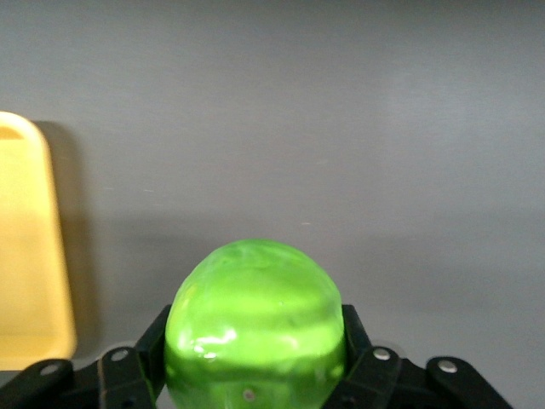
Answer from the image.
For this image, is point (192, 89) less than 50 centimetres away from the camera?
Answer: Yes
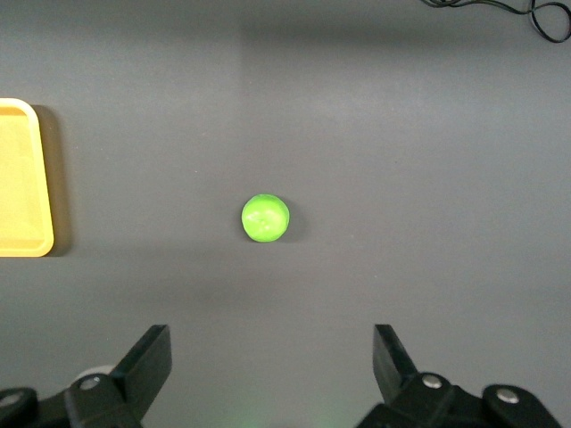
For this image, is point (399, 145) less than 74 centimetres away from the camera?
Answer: Yes
